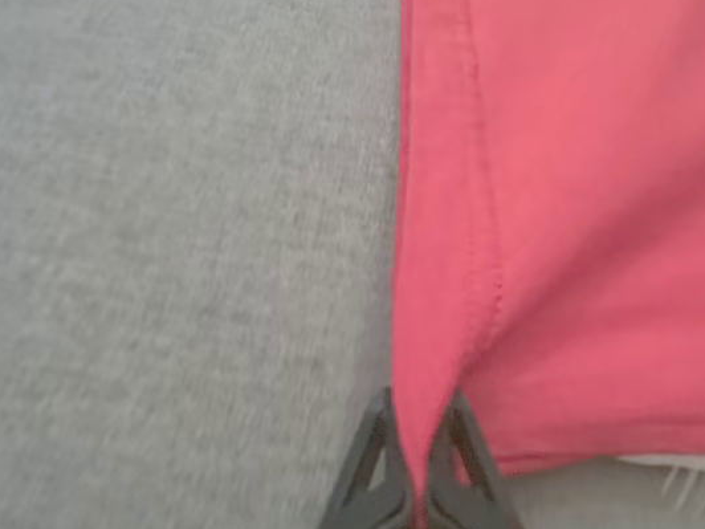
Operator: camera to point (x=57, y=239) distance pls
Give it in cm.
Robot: 12.7 cm.
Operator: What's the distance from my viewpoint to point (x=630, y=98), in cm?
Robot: 16.2 cm.
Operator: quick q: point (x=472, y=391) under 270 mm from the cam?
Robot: Yes.
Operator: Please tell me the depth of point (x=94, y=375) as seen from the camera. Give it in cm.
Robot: 11.1 cm.
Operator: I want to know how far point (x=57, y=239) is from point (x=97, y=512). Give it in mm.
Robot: 53 mm.
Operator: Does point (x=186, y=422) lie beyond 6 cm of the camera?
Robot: Yes.
